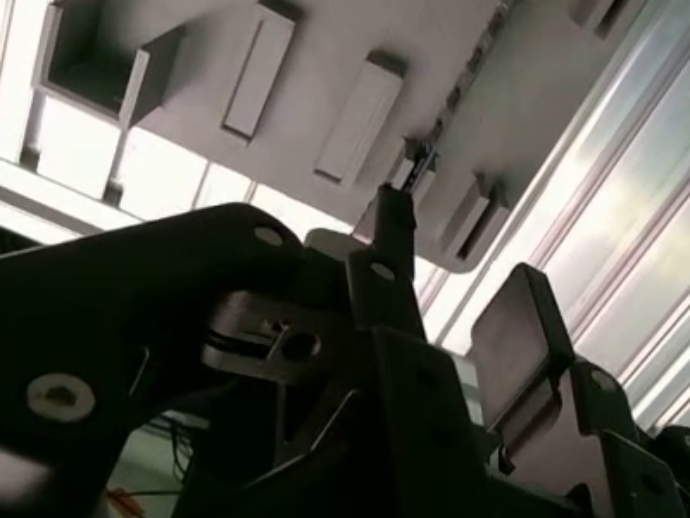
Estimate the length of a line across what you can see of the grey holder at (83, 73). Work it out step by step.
Physical size ≈ 4.9 cm
Opposite edges: (43, 28), (168, 82)
Size in pixels = √((168 - 43)² + (82 - 28)²) = 136 px
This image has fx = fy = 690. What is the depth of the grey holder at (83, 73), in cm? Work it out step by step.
Distance = focal length · physical size / size in pixels = 690 · 4.9 / 136 = 24.9 cm
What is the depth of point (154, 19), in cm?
27.7
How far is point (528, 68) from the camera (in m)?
0.284
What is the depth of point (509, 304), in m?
0.155
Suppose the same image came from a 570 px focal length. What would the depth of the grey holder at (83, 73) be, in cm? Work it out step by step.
Distance = focal length · physical size / size in pixels = 570 · 4.9 / 136 = 20.5 cm
